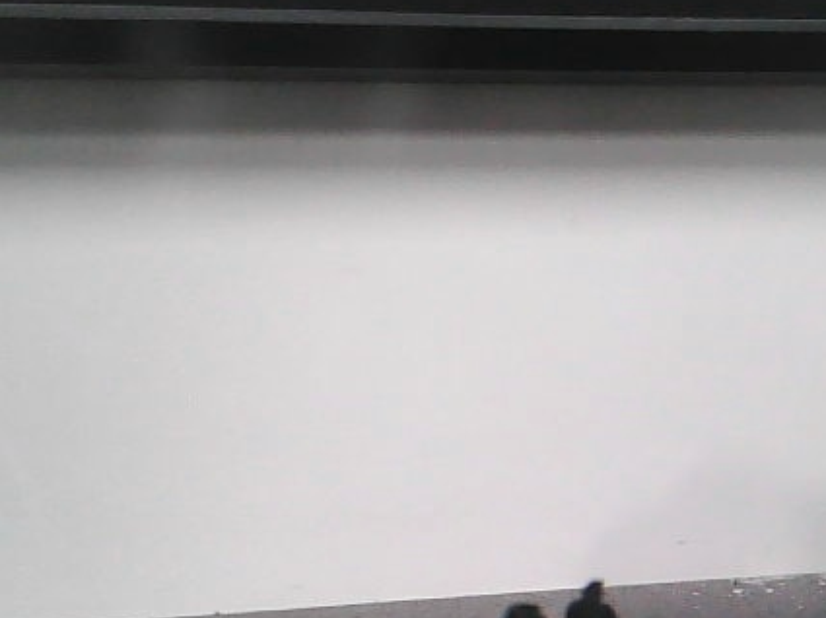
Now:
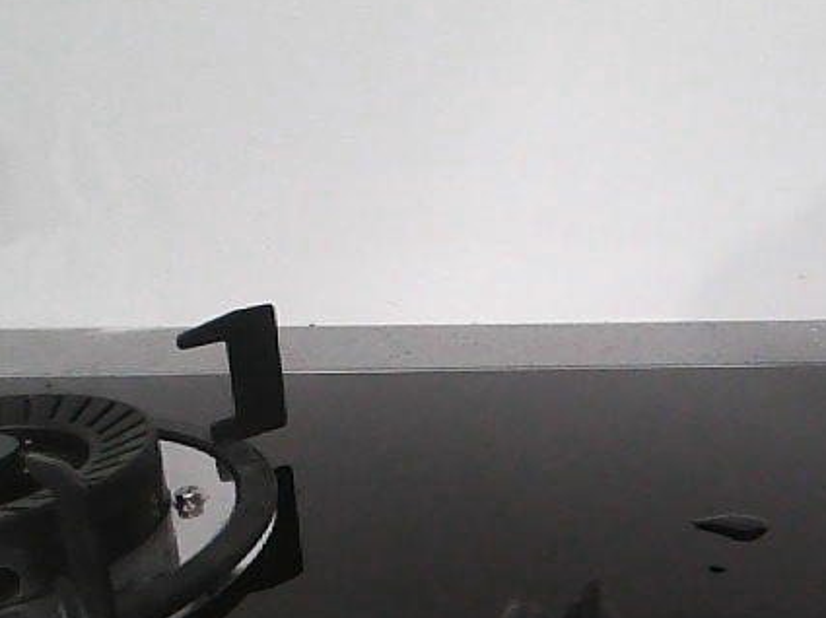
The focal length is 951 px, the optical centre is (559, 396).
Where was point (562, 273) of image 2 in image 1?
[460, 550]
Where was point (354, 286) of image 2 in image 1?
[260, 574]
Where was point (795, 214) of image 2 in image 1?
[671, 488]
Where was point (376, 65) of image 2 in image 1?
[282, 377]
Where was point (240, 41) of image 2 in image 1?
[154, 362]
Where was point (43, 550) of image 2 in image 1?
out of view
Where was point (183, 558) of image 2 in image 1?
out of view
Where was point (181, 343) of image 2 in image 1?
out of view
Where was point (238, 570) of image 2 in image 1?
out of view
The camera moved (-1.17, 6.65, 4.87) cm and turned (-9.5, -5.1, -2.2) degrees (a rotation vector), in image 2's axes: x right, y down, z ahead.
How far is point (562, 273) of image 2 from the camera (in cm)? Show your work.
Same point in image 1: (460, 550)
Lens distortion: small
With the camera's turn undone = (460, 550) rotated by (9.5, 5.1, 2.2) degrees = (543, 388)
Shift in y = 388 − 273 = 115 px
Pixels from centre = 388 − 396 = -8 px
Depth = (focal length × move down − pixels from centre × move ahead) / shift = (951 × 6.65 − (-8) × 4.87) / 115 = (6324.15 − (-38.96)) / 115 = 6363.11 / 115 = 55.3 cm
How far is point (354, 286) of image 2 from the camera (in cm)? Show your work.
Same point in image 1: (260, 574)
Lens distortion: small
With the camera's turn undone = (260, 574) rotated by (9.5, 5.1, 2.2) degrees = (351, 402)
Shift in y = 402 − 286 = 116 px
Pixels from centre = 402 − 396 = 6 px
Depth = (focal length × move down − pixels from centre × move ahead) / shift = (951 × 6.65 − 6 × 4.87) / 116 = (6324.15 − 29.22) / 116 = 6294.93 / 116 = 54.3 cm
